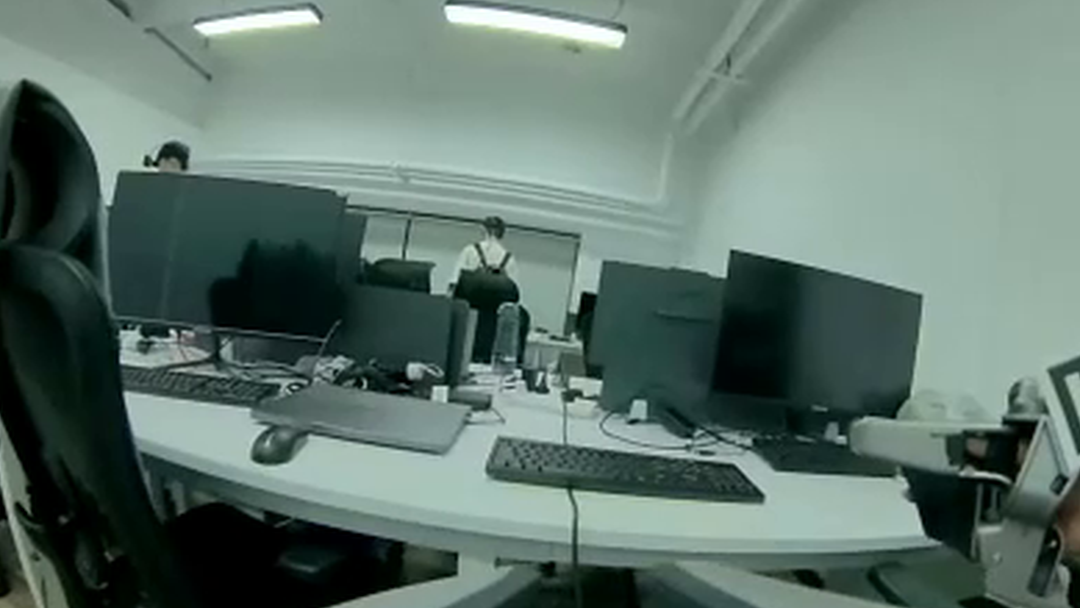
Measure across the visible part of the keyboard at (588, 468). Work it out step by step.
True span ≈ 44.0 cm
Opposite edges: (490, 457), (758, 489)
Span in pixels = sqrt((758 - 490)^2 + (489 - 457)^2) = 270 px
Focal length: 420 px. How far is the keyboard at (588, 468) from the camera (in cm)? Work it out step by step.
Depth = focal length * true span / span in pixels = 420 * 44.0 / 270 = 68.4 cm
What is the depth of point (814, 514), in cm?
61.3
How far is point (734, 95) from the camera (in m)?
3.154
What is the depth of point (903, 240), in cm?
145.8
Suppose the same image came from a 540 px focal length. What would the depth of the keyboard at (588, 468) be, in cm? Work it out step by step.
Depth = focal length * true span / span in pixels = 540 * 44.0 / 270 = 88.0 cm
